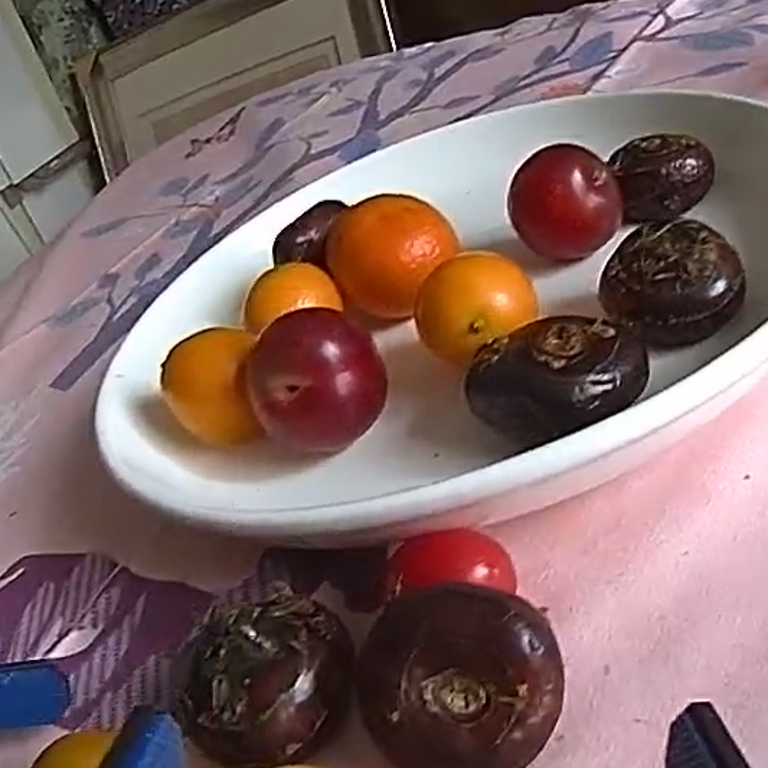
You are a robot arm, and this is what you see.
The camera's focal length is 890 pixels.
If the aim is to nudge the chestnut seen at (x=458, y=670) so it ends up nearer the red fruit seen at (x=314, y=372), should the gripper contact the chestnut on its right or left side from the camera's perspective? right
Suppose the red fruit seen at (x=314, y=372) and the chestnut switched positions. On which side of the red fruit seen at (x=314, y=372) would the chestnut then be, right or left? left
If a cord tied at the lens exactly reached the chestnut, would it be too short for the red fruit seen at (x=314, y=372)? yes
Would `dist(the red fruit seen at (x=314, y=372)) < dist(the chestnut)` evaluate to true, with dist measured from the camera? no
